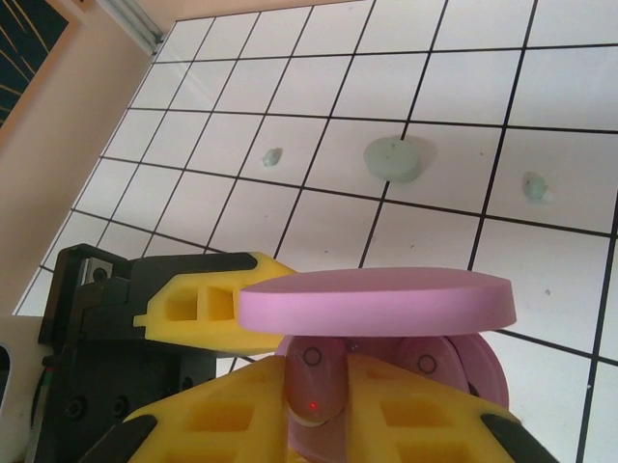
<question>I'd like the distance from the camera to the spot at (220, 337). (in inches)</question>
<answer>around 4.4 inches</answer>
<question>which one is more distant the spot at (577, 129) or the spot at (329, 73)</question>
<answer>the spot at (329, 73)</answer>
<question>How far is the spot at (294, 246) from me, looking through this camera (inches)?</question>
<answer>around 16.7 inches</answer>
